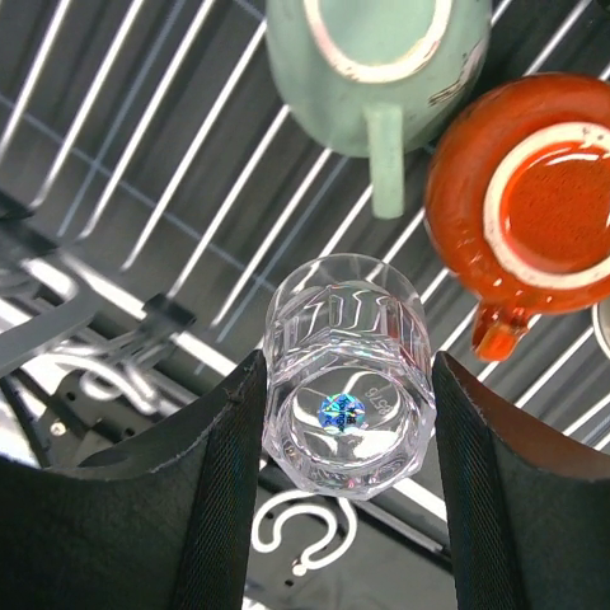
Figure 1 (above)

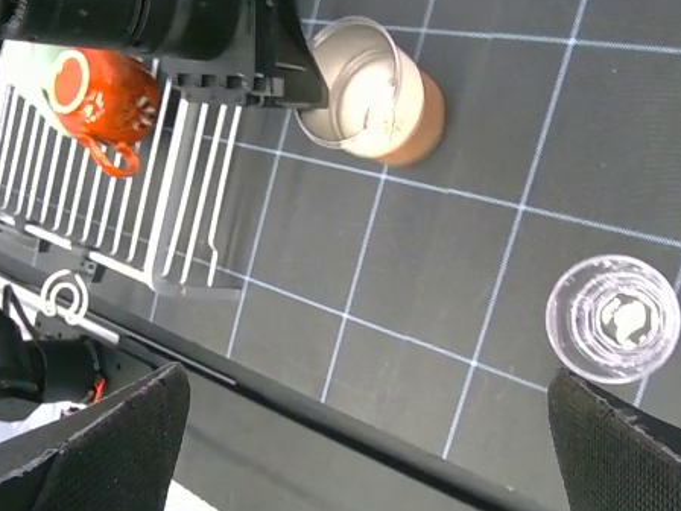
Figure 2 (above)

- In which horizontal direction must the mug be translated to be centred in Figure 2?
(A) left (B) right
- B
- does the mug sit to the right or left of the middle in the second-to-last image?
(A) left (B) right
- B
